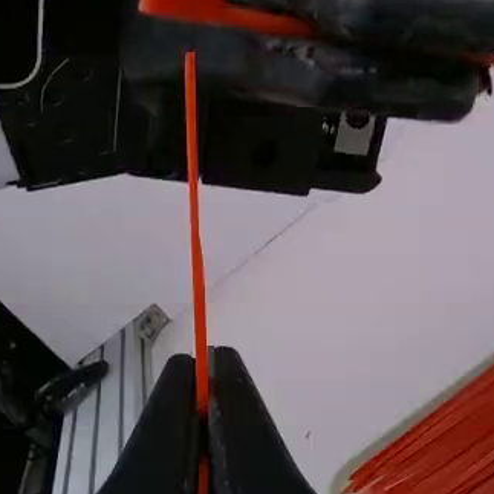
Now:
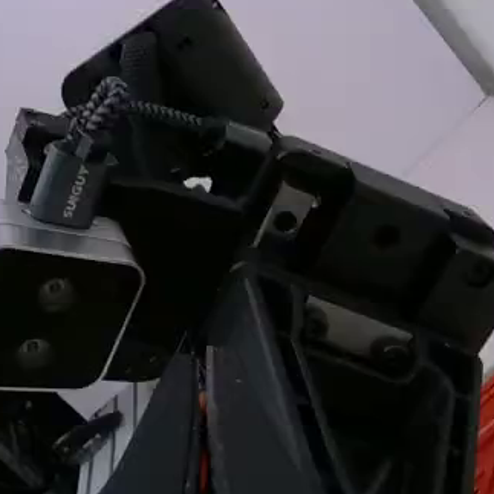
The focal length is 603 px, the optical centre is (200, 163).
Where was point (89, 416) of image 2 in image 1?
[73, 364]
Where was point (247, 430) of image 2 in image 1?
on the gripper
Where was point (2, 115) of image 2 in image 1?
out of view
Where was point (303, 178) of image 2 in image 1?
moved
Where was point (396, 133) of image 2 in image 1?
hidden
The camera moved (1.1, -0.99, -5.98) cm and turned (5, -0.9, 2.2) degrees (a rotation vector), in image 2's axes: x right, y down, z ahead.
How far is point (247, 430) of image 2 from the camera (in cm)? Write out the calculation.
In image 1: it moves with the camera, so can't triangulate
Estimated depth ~ 6.7 cm
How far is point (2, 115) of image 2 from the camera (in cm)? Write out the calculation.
In image 1: out of view, so can't triangulate
Estimated depth ~ 81.5 cm
